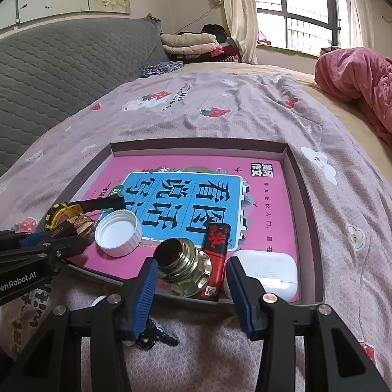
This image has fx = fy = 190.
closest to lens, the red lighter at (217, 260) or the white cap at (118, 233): red lighter
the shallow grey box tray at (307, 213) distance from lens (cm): 16.4
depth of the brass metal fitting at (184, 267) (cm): 12.2
